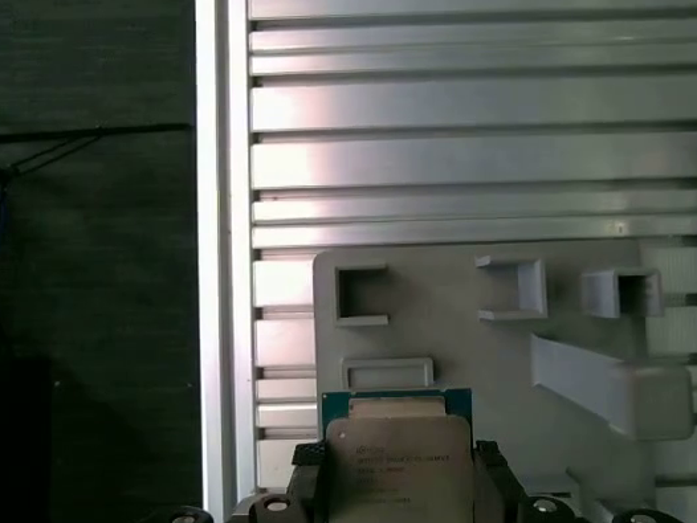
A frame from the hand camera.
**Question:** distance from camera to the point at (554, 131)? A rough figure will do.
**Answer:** Approximately 36 centimeters

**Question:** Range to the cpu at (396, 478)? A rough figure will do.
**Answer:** Approximately 15 centimeters

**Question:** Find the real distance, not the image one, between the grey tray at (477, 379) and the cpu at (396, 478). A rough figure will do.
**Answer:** Approximately 20 centimeters

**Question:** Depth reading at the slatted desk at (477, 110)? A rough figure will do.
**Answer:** Approximately 35 centimeters

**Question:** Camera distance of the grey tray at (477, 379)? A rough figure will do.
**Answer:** Approximately 34 centimeters

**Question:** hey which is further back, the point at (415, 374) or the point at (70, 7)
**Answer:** The point at (70, 7)

